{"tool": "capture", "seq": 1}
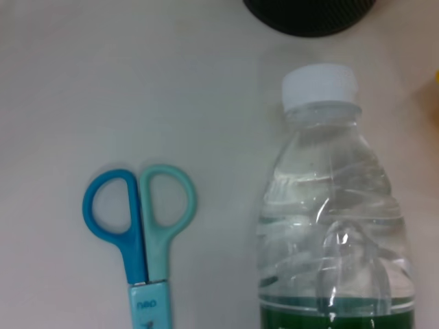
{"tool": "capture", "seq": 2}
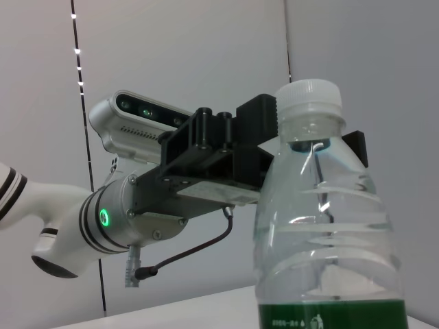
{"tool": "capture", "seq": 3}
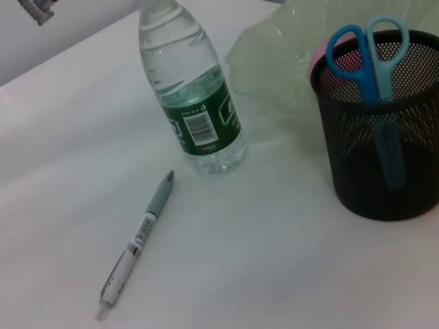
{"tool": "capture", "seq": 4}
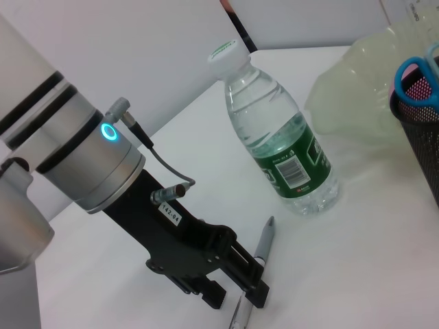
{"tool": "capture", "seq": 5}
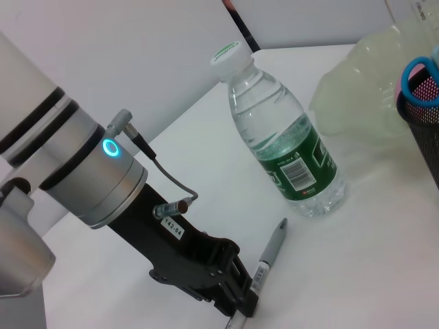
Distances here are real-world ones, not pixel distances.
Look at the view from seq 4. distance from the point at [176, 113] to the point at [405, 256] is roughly sixty-seven centimetres
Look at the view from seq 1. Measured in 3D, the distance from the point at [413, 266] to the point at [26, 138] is nineteen centimetres.
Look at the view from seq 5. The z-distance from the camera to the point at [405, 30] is forty-seven centimetres.
